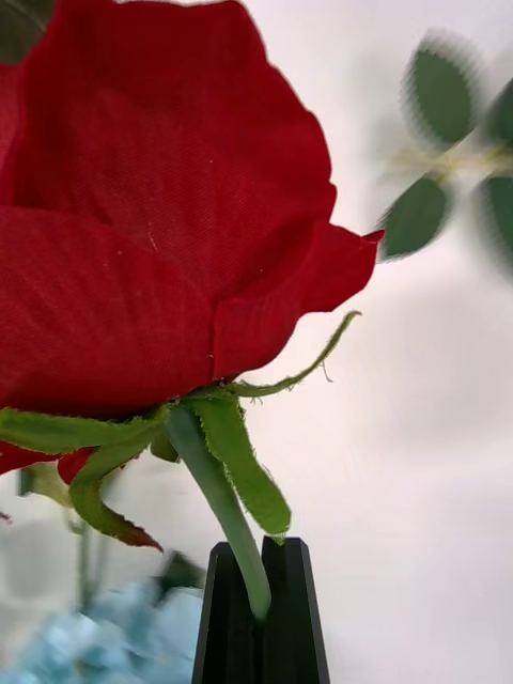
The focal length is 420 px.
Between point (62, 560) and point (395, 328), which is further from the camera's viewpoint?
point (62, 560)

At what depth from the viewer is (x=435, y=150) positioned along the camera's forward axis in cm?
20.7

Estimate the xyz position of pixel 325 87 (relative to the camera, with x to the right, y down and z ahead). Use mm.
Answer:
(39, -135, 219)

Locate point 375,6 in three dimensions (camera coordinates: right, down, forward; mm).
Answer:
(62, -169, 208)

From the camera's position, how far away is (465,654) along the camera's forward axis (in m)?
0.23

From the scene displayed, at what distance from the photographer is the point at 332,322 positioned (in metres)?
0.23

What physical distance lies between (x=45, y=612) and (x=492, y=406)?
33.5 centimetres

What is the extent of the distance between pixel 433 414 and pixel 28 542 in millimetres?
294

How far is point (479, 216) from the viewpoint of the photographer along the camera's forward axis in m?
0.20

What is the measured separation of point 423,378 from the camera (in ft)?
0.72

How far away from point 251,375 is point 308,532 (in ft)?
0.32

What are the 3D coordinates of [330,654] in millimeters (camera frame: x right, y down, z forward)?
(48, 186, 248)

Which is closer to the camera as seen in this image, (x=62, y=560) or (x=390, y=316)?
(x=390, y=316)

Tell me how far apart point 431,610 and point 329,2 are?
0.33m

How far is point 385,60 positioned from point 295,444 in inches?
8.18

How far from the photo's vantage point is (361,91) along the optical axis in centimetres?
21.4

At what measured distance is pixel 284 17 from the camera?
0.22m

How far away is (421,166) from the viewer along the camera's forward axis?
0.688 feet

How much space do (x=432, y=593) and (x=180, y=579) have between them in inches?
5.97

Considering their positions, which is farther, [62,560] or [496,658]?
[62,560]

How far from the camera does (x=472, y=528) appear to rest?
21.9 centimetres
